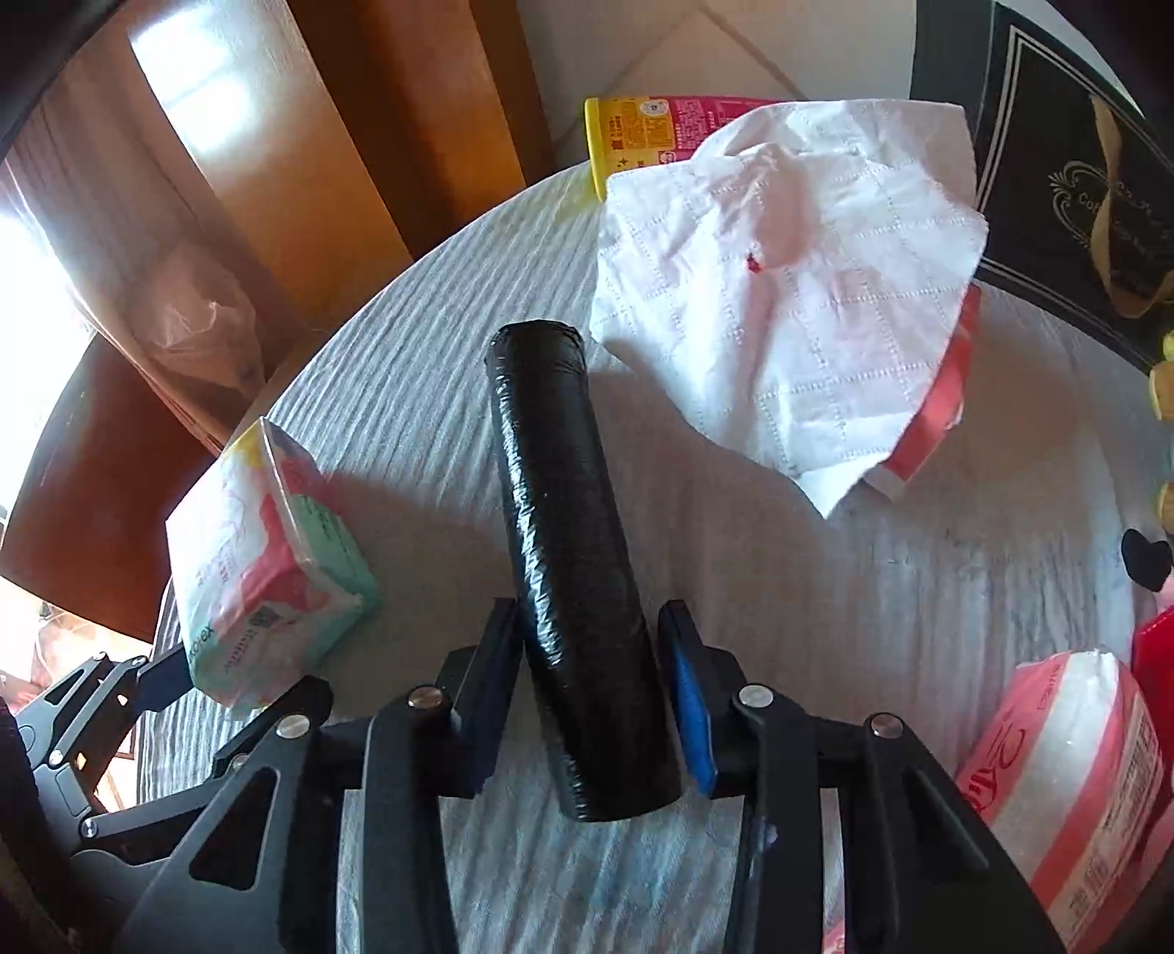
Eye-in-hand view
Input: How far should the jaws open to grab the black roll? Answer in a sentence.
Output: Width-wise, the black roll comes in at 2.9 cm.
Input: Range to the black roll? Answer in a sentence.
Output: The black roll lies at roughly 9.8 cm from the camera.
